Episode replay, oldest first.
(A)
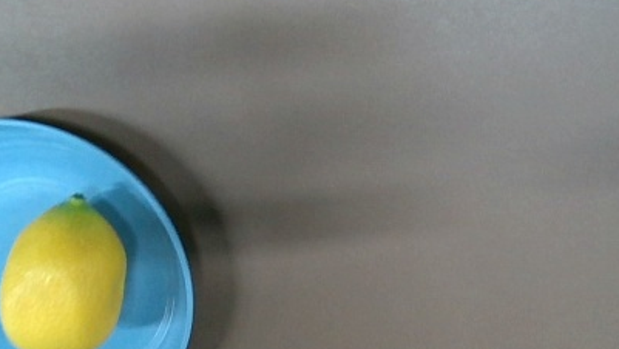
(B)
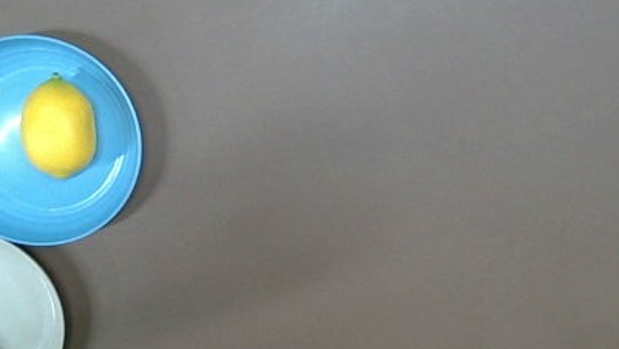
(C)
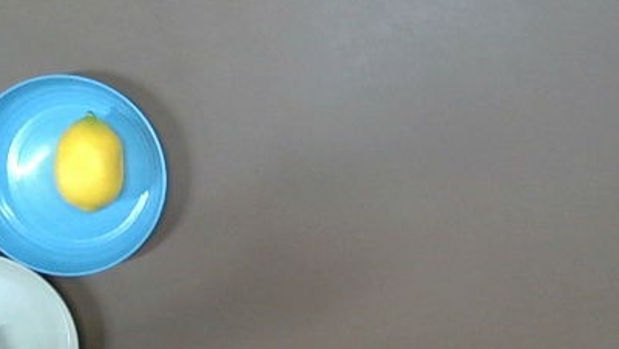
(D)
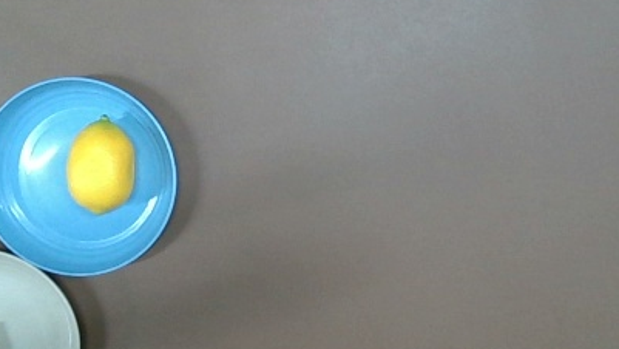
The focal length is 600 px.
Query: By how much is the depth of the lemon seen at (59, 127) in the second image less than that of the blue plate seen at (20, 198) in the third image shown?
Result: 3.3 inches.
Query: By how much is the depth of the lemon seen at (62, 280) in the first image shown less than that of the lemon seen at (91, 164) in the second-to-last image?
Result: 9.5 inches.
